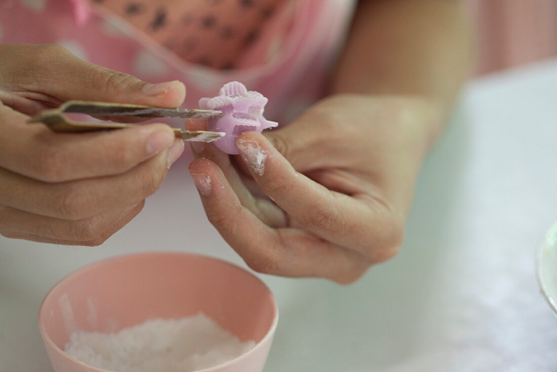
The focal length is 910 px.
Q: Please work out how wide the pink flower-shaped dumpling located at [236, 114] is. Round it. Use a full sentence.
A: The pink flower-shaped dumpling located at [236, 114] measures 3 centimetres across.
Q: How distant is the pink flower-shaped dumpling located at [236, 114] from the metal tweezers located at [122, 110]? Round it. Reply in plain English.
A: Straight-line distance, the metal tweezers located at [122, 110] to the pink flower-shaped dumpling located at [236, 114]: 7 centimetres.
